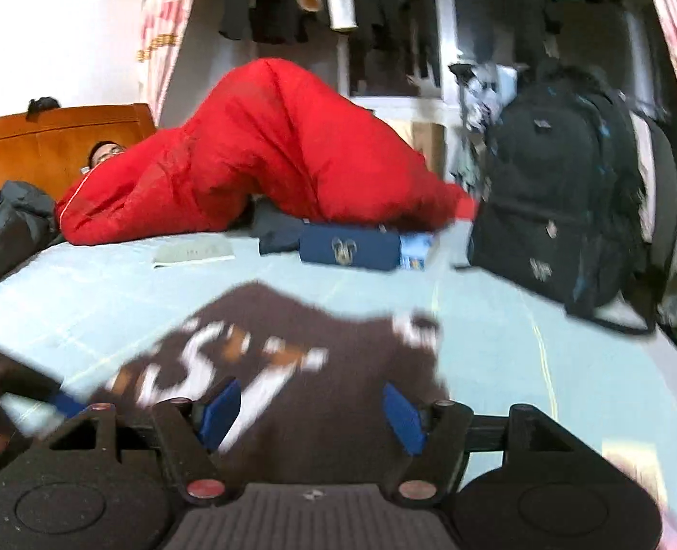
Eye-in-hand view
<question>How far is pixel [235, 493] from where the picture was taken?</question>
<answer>It's roughly 5.2 cm from the lens.</answer>
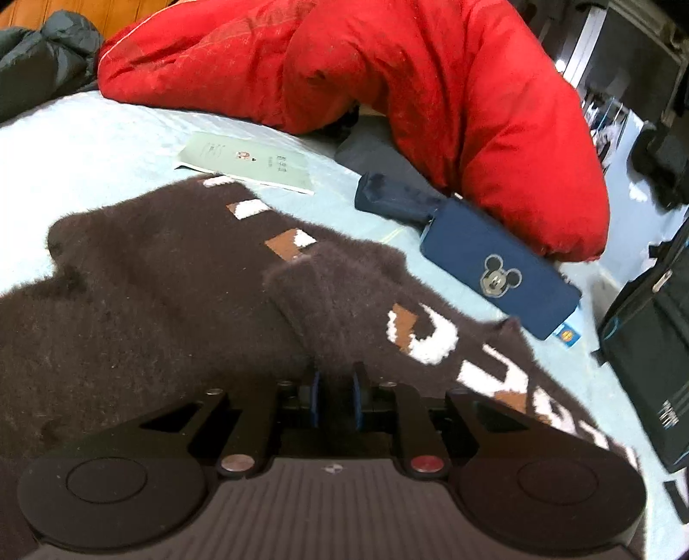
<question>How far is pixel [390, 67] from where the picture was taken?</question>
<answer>It's roughly 34.7 cm from the lens.</answer>
